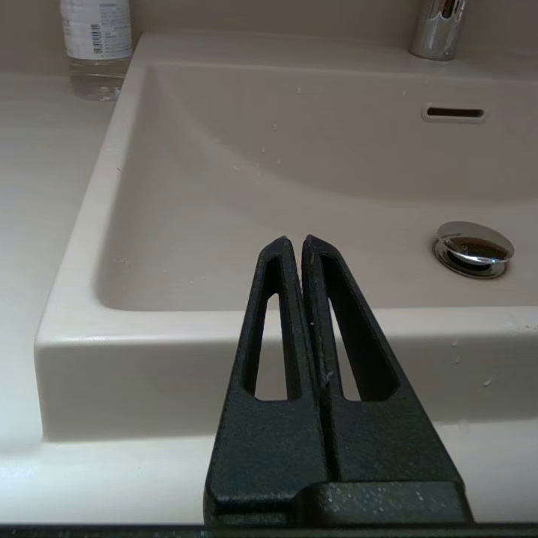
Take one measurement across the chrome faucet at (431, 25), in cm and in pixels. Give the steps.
Actual span ≈ 4.5 cm
Endpoints: (417, 22), (459, 32)
Apparent span = √((459 − 417)² + (32 − 22)²) = 43 px
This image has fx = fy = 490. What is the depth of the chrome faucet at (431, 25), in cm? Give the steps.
Distance from the camera = focal length × actual span / apparent span = 490 × 4.5 / 43 = 51.3 cm
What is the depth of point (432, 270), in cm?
42.9
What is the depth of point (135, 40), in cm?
52.5
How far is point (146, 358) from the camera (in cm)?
17.8
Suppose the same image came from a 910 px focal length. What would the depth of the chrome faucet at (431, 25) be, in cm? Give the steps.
Distance from the camera = focal length × actual span / apparent span = 910 × 4.5 / 43 = 95.2 cm
